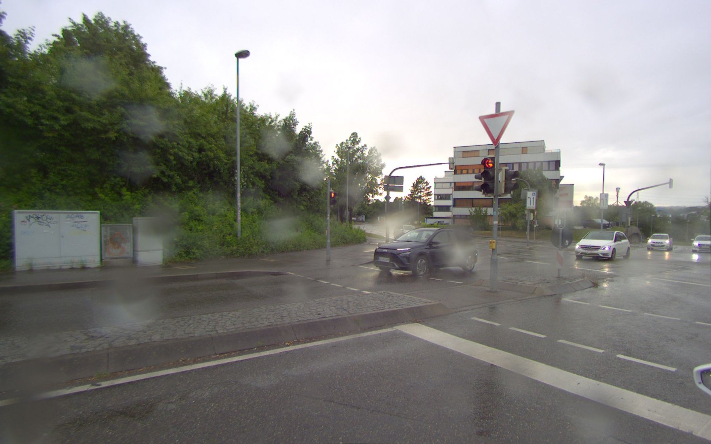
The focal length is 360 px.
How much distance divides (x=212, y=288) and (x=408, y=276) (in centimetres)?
764

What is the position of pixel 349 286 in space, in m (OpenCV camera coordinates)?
(-0.22, 1.43, 8.79)

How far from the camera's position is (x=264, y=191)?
22.3 metres

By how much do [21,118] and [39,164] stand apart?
1.77m

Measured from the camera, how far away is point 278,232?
17.8 metres

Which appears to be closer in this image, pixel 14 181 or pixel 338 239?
pixel 14 181

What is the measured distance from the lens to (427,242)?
11.8 m

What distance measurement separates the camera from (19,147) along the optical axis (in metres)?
11.8

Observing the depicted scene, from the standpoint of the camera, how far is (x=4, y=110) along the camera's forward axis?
36.2 ft

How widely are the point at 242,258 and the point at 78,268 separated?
5892 mm

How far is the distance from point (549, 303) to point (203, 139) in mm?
15714

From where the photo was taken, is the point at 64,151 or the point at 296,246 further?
the point at 296,246

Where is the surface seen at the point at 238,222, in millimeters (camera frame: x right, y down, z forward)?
(-5179, -109, 15790)

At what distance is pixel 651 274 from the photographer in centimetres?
1209

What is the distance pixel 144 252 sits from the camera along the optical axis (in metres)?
11.2

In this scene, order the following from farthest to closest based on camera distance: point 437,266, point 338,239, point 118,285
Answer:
point 338,239 → point 437,266 → point 118,285

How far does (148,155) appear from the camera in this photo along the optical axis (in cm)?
1361

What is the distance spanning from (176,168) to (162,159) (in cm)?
171

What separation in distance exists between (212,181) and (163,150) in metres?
4.57

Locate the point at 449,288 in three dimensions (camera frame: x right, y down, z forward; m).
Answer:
(2.09, 1.41, 8.38)

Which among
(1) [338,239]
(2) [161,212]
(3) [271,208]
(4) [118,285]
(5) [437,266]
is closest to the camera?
(4) [118,285]

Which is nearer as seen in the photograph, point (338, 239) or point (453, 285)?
point (453, 285)

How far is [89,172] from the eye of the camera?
43.7 ft
